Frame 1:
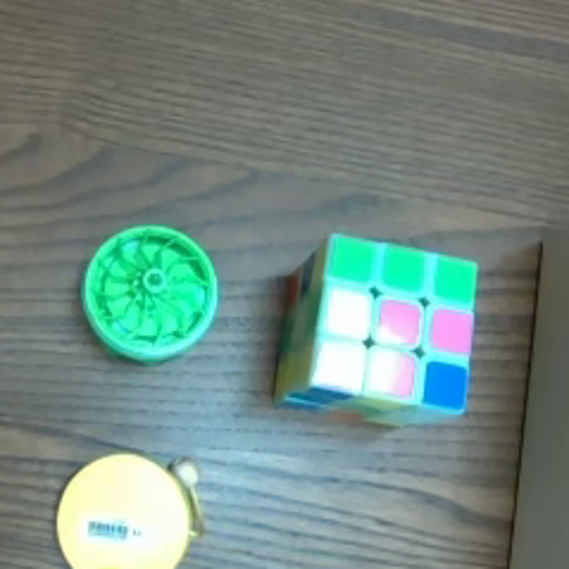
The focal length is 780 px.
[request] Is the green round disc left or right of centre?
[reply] Left.
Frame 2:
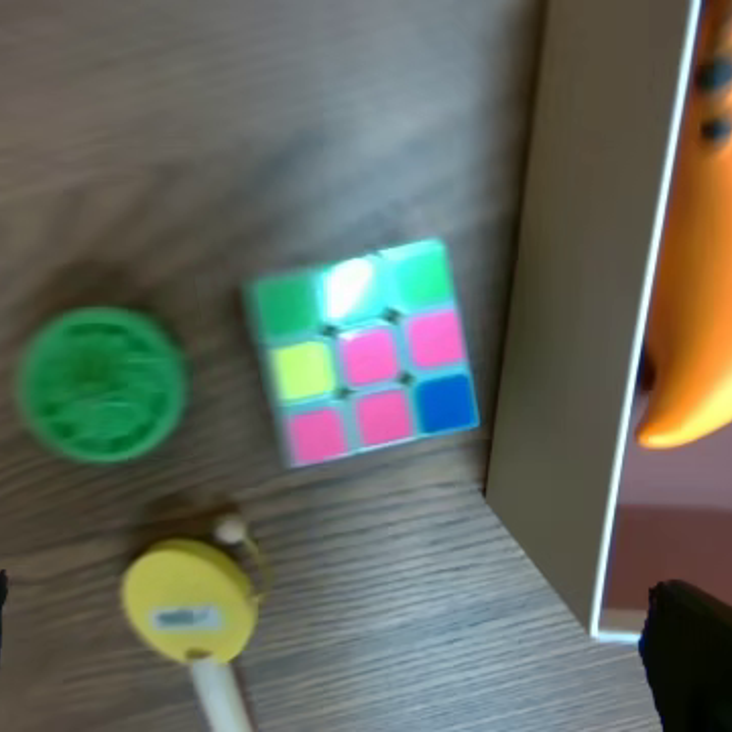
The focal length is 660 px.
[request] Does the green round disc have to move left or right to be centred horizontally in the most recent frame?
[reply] Right.
